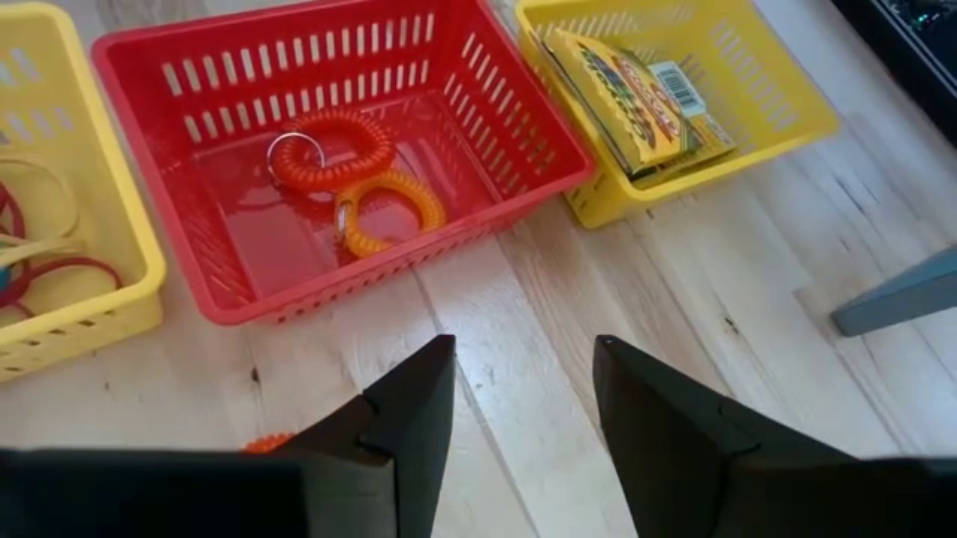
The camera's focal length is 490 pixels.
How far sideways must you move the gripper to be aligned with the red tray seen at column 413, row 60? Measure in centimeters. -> 4.3 centimetres to the left
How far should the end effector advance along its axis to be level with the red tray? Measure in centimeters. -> 16.5 centimetres
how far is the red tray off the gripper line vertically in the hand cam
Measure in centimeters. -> 6.9 centimetres up
